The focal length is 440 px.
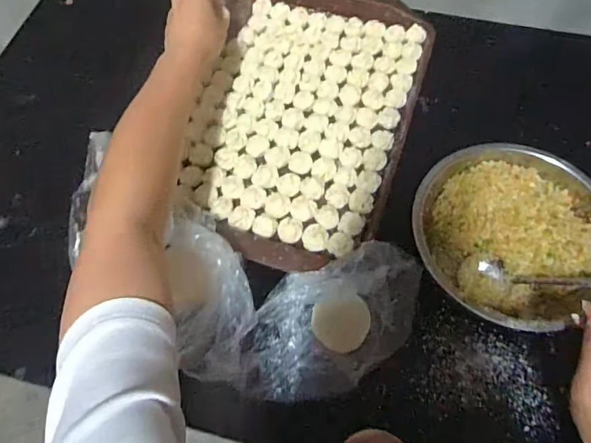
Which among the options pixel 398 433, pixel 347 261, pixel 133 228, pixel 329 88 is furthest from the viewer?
pixel 329 88

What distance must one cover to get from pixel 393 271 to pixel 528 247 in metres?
0.135

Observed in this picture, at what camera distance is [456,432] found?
0.400m

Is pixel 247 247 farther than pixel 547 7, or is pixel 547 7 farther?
pixel 547 7

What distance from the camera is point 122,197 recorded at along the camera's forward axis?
13.31 inches

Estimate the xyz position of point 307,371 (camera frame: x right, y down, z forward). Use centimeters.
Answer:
(1.1, 14.3, 42.3)

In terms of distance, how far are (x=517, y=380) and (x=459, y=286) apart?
102mm

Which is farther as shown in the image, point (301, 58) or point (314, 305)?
point (301, 58)

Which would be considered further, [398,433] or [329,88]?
[329,88]

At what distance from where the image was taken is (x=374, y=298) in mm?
451

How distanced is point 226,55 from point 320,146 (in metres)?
0.193

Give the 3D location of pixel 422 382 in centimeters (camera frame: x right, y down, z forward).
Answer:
(12.2, 15.4, 42.2)

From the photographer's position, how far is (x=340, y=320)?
17.52 inches

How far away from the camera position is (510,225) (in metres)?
0.452

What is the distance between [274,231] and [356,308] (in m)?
0.121

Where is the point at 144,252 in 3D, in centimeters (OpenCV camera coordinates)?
(-11.2, 2.3, 32.9)

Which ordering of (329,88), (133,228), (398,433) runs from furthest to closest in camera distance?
1. (329,88)
2. (398,433)
3. (133,228)

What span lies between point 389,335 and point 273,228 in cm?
16.5

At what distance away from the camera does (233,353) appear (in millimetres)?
386

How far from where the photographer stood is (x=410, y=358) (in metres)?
0.431

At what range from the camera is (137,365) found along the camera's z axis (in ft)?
0.881

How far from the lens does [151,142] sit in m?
0.367

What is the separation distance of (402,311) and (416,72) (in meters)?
0.313
